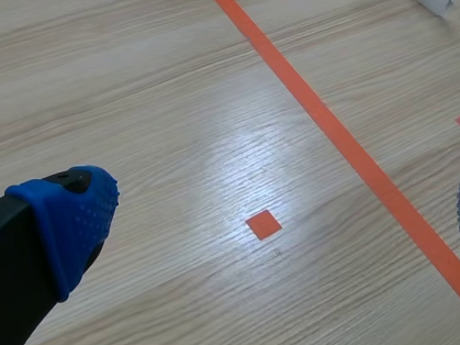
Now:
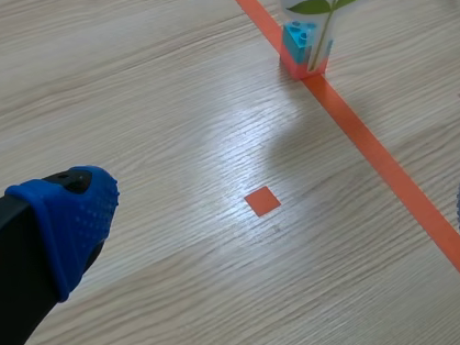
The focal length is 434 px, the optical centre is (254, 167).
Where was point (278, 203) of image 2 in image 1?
[279, 227]
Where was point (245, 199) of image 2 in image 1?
[246, 222]
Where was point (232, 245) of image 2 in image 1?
[233, 268]
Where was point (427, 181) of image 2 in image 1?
[426, 205]
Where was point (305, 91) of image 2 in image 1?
[306, 116]
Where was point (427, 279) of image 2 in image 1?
[427, 303]
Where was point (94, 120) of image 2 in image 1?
[99, 144]
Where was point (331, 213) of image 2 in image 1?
[331, 237]
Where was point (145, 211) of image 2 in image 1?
[148, 234]
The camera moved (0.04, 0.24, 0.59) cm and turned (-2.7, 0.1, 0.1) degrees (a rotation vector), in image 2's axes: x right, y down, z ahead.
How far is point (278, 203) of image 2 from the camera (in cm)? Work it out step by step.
Match in image 1: (279, 227)
Lens distortion: small
With the camera's turn undone = (279, 227) rotated by (2.7, -0.1, -0.1) degrees = (278, 206)
Parallax in y = 206 - 203 = 3 px, too small to triangulate
Depth ≈ 30.9 cm
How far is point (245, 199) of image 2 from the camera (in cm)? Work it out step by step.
Match in image 1: (246, 222)
Lens distortion: small
With the camera's turn undone = (246, 222) rotated by (2.7, -0.1, -0.1) degrees = (245, 201)
Parallax in y = 201 - 199 = 2 px, too small to triangulate
Depth ≈ 31.0 cm
